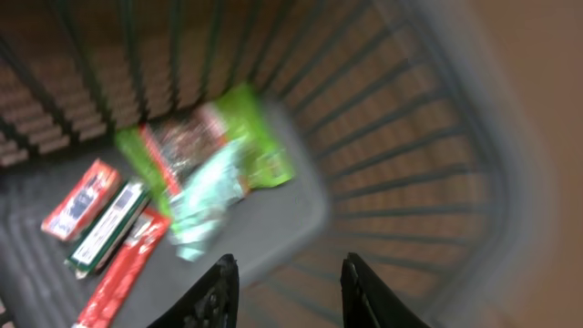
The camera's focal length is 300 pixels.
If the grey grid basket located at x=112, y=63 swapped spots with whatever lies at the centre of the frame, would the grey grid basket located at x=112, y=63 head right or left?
Right.
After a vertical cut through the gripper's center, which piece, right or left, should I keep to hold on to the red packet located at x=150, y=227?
Left.
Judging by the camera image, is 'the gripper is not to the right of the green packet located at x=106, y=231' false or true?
False.
